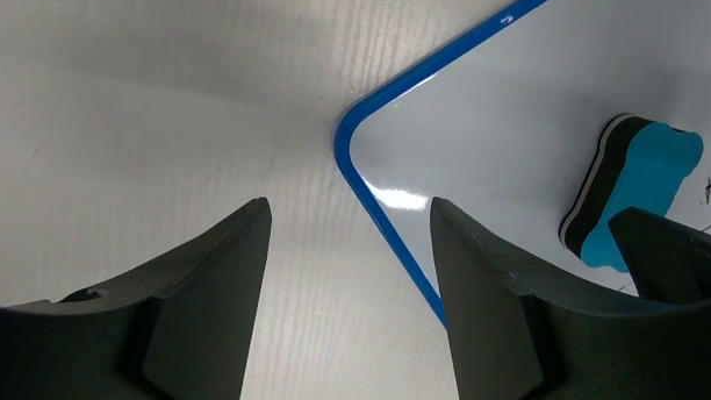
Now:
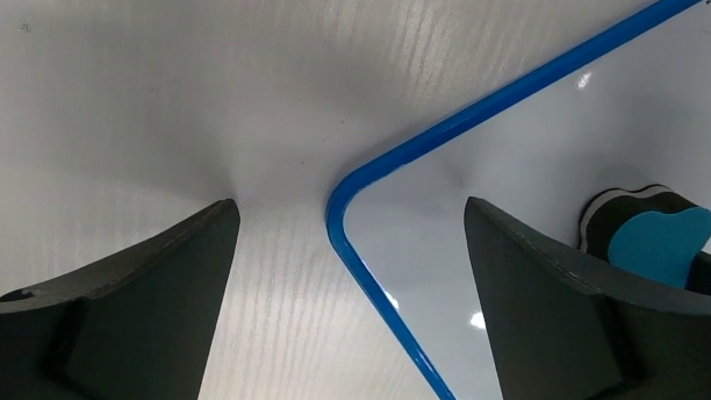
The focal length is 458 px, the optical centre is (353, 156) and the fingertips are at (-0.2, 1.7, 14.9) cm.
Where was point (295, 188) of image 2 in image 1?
[311, 124]
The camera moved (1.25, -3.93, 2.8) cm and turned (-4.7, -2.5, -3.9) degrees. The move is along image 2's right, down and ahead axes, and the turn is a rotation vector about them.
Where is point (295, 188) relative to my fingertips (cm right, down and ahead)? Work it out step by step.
In image 1: (311, 124)
Lens distortion: small
Corrected for the turn = (311, 124) rotated by (4.7, 2.5, 3.9) degrees = (334, 84)
Parallax in y = 84 - 188 = -104 px
Pixels from centre = 84 - 156 = -72 px
Depth = (focal length * move down - pixels from centre * move ahead) / parallax = (458 * (-3.93) - (-72) * 2.8) / (-104) = (-1799.94 - (-201.6)) / (-104) = -1598.34 / (-104) = 15.4 cm
Right of the camera = (x - centre x) * depth / focal length = (295 - 353) * 15.4 / 458 = -2.0 cm
Down from the camera = (y - centre y) * depth / focal length = (188 - 156) * 15.4 / 458 = 1.1 cm
From the fingertips = (right, down, depth) - fingertips = (-2.0, 1.1, 15.4) - (-0.2, 1.7, 14.9) = (-1.8, -0.6, 0.5) cm
Would the fingertips close on that exact spot? maybe
